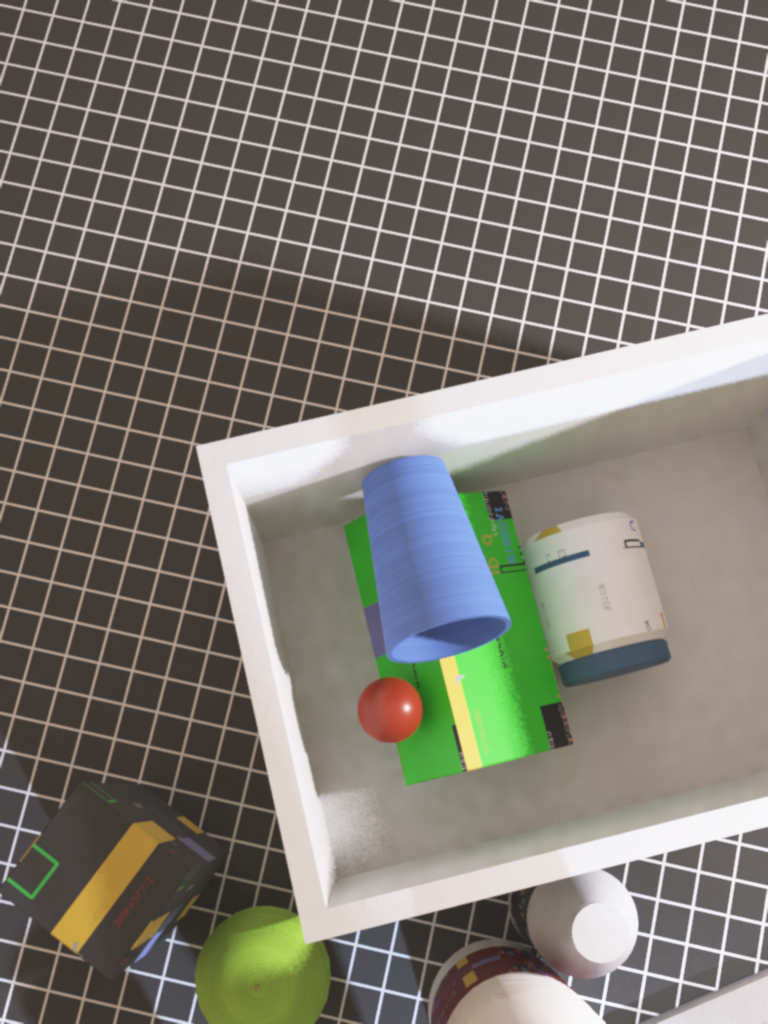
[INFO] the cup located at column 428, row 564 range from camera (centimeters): 70.9
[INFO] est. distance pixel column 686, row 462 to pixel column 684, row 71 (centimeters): 30.9
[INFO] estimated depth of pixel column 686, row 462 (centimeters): 90.2
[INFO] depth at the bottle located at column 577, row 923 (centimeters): 66.7
